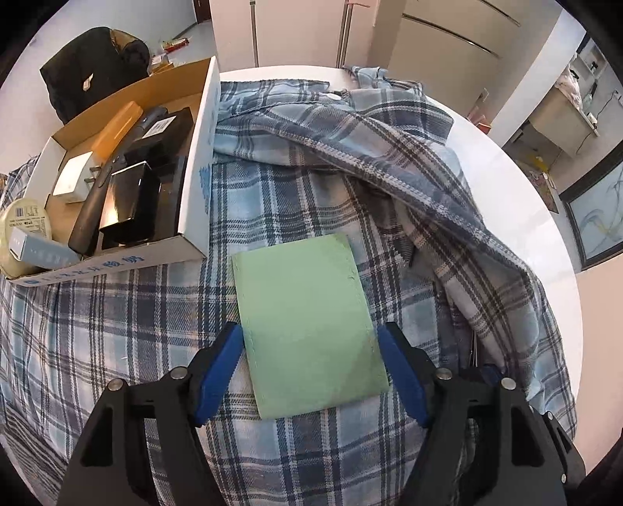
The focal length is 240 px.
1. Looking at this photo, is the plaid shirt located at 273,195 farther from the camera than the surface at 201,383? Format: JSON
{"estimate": true}
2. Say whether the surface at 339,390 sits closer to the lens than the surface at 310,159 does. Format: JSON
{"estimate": true}
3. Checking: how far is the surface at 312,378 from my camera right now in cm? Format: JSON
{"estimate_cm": 11.8}
